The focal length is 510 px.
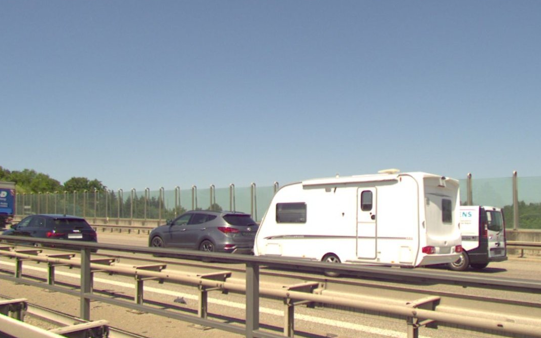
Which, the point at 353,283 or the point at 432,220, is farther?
the point at 353,283

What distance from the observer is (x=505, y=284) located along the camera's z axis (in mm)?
11947

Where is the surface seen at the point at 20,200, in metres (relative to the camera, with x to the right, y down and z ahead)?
(-20.23, 2.49, 41.09)

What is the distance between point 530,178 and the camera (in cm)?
1019

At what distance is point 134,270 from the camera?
24.1 feet

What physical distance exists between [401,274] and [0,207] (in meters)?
37.5

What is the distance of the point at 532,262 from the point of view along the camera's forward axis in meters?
9.62

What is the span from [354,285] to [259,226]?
169 inches

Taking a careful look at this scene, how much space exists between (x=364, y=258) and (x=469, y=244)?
8.26ft

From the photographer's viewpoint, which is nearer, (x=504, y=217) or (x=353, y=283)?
(x=504, y=217)

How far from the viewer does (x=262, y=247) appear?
47.2 feet

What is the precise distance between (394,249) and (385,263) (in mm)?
392

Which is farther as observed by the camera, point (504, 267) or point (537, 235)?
point (537, 235)

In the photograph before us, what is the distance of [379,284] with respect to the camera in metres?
11.5

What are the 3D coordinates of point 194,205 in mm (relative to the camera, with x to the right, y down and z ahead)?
(-5453, 2561, 36323)

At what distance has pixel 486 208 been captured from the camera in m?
10.1

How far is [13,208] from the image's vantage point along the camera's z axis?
40647 mm

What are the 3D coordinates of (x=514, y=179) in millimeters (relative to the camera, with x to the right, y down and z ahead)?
(4778, 206, 9846)

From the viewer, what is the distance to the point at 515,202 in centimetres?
980

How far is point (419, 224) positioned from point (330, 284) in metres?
2.37

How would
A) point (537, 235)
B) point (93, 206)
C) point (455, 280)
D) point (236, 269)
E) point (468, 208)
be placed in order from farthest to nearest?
point (93, 206) > point (236, 269) > point (468, 208) > point (455, 280) > point (537, 235)

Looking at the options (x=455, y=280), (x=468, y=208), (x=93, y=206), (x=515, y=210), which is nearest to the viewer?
(x=515, y=210)

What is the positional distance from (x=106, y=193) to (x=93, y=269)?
129ft
